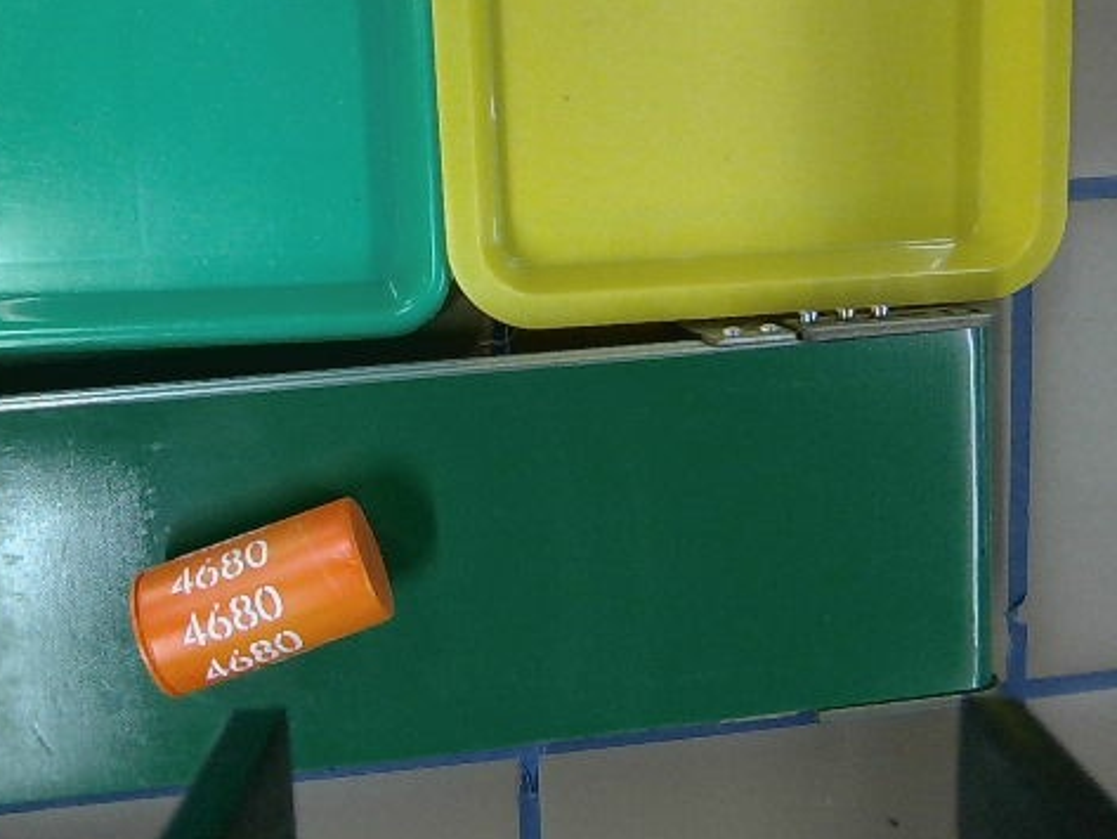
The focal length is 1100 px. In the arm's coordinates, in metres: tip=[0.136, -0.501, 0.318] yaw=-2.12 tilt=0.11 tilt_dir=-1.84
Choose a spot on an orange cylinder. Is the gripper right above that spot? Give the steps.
Orange cylinder: pixel (298, 584)
Spot straight below the gripper: (496, 435)
Offset right in the image ≈ -0.072 m
Offset up in the image ≈ -0.045 m
Image right, in the arm's axes = (cos(yaw), sin(yaw)) = (cos(-2.12), sin(-2.12)) = (-0.522, -0.853)
Image up, in the arm's axes = (-sin(yaw), cos(yaw)) = (0.853, -0.522)
Move = offset right · image right + offset up · image up = -0.072 · (-0.522, -0.853) + (-0.045) · (0.853, -0.522) = (-0.001, 0.085) m
Goal = tip + move = (0.136, -0.501) + (-0.001, 0.085) = (0.135, -0.416) m
Length of the move = √((-0.001)² + 0.085²) = 0.085 m
Lined up (within 0.02 m)? 0.085 ≥ 0.02, so no
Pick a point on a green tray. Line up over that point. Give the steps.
Green tray: pixel (102, 22)
Spot straight below the gripper: (496, 435)
Offset right in the image ≈ -0.149 m
Offset up in the image ≈ 0.162 m
Image right, in the arm's axes = (cos(yaw), sin(yaw)) = (cos(-2.12), sin(-2.12)) = (-0.522, -0.853)
Image up, in the arm's axes = (-sin(yaw), cos(yaw)) = (0.853, -0.522)
Move = offset right · image right + offset up · image up = -0.149 · (-0.522, -0.853) + 0.162 · (0.853, -0.522) = (0.216, 0.043) m
Goal = tip + move = (0.136, -0.501) + (0.216, 0.043) = (0.352, -0.458) m
Length of the move = √(0.216² + 0.043²) = 0.220 m
Lined up before moving (within 0.02 m)? 0.220 ≥ 0.02, so no
